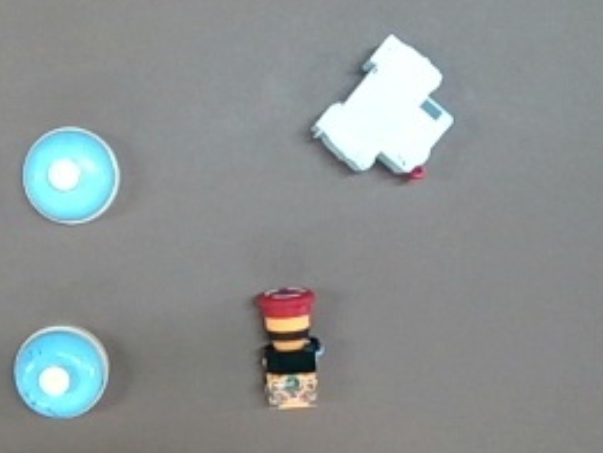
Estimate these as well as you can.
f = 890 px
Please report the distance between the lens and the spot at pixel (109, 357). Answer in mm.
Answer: 603
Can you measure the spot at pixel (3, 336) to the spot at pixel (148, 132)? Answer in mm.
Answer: 173
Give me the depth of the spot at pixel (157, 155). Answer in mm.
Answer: 601
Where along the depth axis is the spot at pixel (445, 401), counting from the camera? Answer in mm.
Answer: 625
